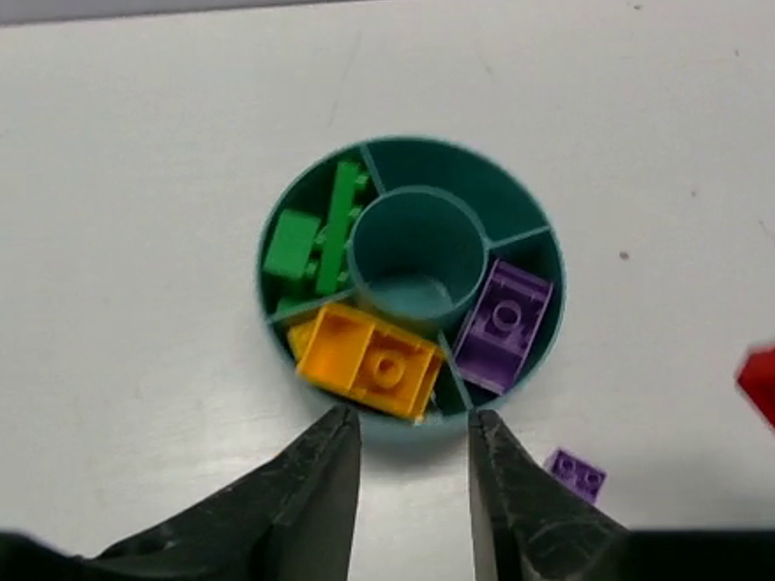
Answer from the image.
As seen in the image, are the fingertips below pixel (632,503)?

no

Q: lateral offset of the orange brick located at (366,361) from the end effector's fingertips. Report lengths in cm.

left 2.5 cm

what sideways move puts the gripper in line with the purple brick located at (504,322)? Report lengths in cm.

right 3.7 cm

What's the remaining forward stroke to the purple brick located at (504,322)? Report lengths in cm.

14.2 cm

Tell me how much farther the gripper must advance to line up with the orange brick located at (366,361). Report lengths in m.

0.099 m

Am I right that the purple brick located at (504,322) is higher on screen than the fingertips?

yes

